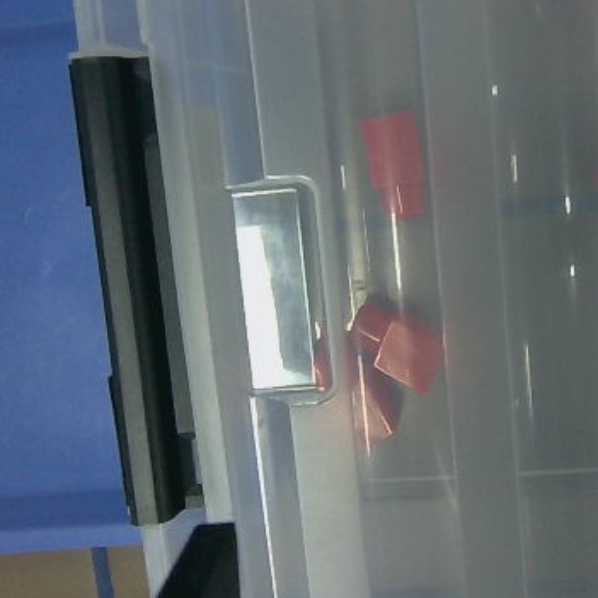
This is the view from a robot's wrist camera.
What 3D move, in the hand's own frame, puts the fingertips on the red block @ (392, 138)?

0.026 meters to the left, 0.088 meters up, 0.295 meters forward

